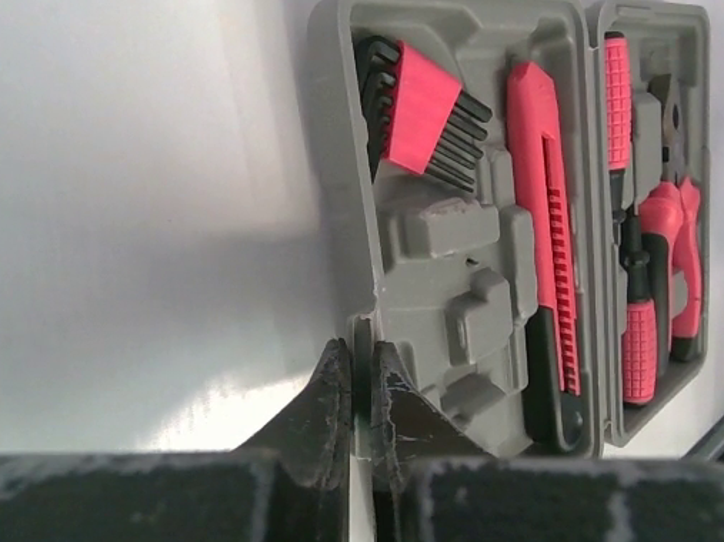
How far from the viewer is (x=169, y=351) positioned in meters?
0.137

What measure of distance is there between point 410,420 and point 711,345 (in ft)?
1.311

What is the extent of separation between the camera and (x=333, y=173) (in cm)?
15.1

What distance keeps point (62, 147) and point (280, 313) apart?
0.222ft

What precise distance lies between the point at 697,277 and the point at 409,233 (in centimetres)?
21.6

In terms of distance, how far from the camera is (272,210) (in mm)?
153

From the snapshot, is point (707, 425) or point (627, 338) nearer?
point (627, 338)

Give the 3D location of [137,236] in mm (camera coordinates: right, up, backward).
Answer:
(-52, 8, -130)

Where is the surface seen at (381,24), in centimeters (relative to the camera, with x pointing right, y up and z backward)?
(0.6, 7.2, -16.3)

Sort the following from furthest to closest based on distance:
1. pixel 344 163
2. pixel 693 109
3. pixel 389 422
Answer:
pixel 693 109, pixel 344 163, pixel 389 422

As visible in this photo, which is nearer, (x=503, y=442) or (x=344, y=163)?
(x=344, y=163)

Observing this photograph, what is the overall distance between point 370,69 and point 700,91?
0.730 ft

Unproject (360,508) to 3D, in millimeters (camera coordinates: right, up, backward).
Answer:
(0, -76, -175)

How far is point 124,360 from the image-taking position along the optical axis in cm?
13.0

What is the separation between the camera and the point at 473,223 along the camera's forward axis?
181 mm

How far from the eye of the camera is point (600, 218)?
230mm

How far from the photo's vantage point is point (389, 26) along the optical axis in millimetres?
165

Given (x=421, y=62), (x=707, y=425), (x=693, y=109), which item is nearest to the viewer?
(x=421, y=62)

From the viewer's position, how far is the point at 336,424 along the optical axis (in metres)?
0.095

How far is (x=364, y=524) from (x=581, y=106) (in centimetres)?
17.3

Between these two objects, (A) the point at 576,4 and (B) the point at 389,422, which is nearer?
(B) the point at 389,422

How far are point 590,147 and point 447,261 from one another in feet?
0.274

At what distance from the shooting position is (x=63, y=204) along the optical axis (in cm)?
12.0
